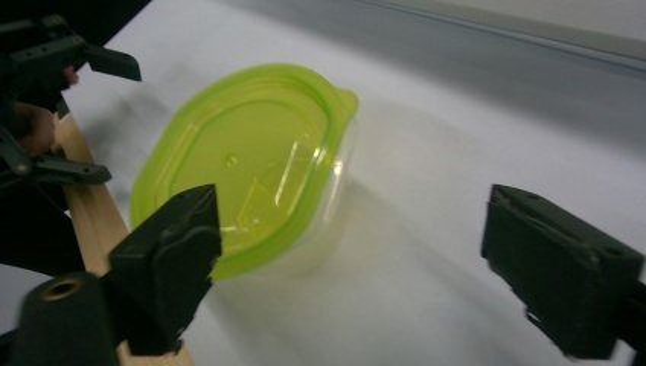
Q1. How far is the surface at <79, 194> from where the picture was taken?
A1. Around 28.9cm.

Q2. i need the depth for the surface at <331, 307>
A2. Around 15.9cm.

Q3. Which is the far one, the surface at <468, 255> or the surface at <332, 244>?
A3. The surface at <332, 244>.

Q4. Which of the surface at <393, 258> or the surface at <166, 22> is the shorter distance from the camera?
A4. The surface at <393, 258>.

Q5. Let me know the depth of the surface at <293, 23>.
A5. Around 28.3cm.

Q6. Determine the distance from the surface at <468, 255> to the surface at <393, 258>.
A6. Around 3.3cm.

